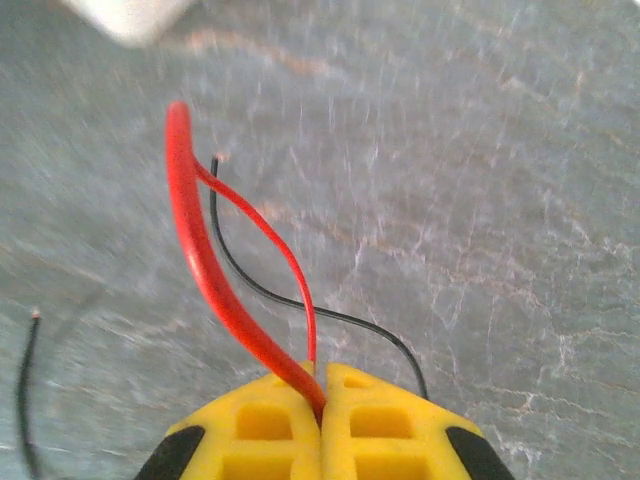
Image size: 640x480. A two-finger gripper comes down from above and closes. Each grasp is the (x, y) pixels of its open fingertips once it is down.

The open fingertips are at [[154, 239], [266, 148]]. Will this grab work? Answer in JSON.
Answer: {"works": true}

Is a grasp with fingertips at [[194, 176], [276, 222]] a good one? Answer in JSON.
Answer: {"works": true}

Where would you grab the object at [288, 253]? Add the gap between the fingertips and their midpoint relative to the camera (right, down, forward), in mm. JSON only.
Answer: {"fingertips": [[174, 158], [304, 250]], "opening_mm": 65, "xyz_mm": [-35, -13, 161]}

